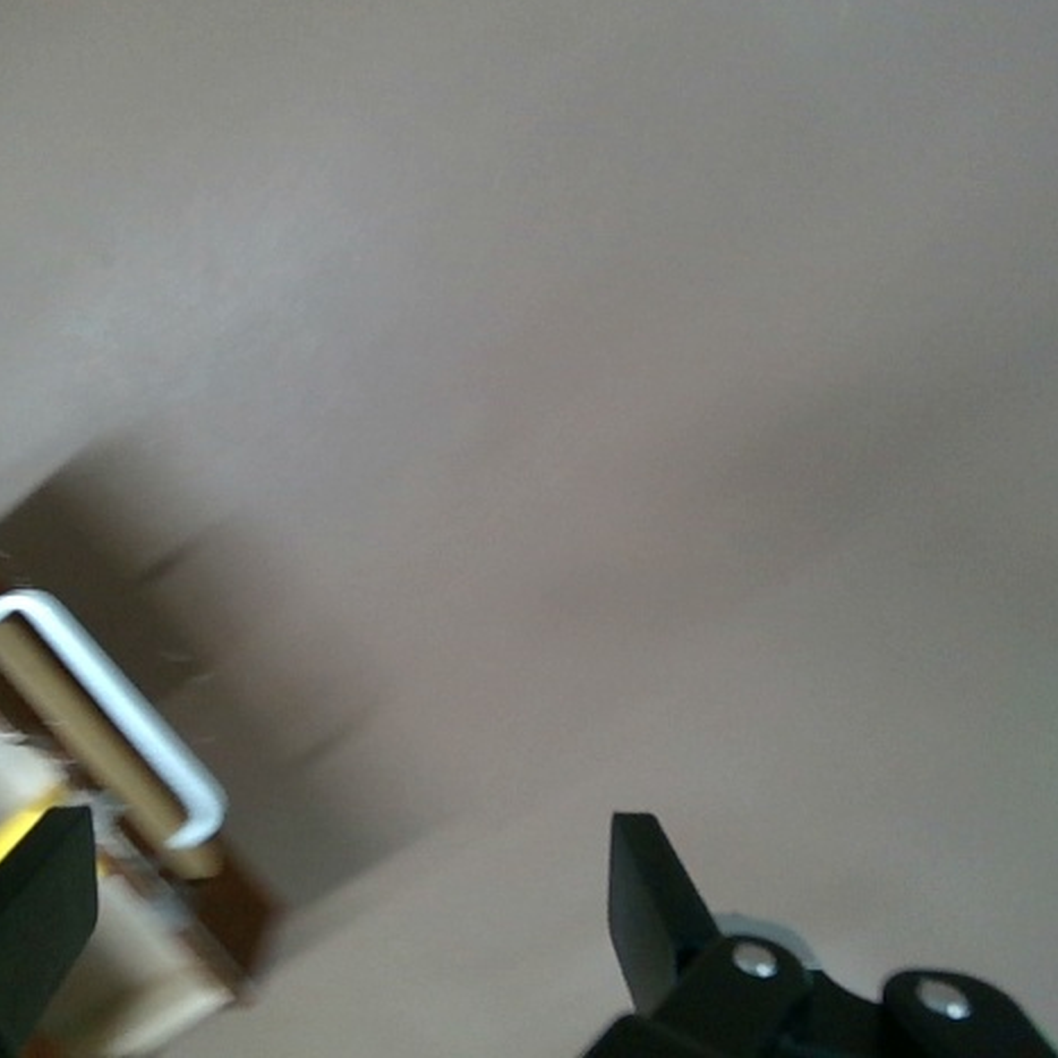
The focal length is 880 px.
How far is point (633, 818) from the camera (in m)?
0.140
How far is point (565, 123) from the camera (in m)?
0.515
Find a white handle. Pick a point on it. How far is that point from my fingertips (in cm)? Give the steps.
Where the fingertips would meet: pixel (362, 837), depth ≈ 16.4 cm
White handle: pixel (150, 735), depth ≈ 45.7 cm
Ahead = object depth - fingertip depth = 45.7 - 16.4 = 29.3 cm
Right of the fingertips ≈ -13.0 cm
Down from the fingertips ≈ 5.4 cm
Total distance = √(ahead² + right² + down²) = √(29.3² + (-13.0)² + 5.4²) = 32.5 cm
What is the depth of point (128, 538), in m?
0.600
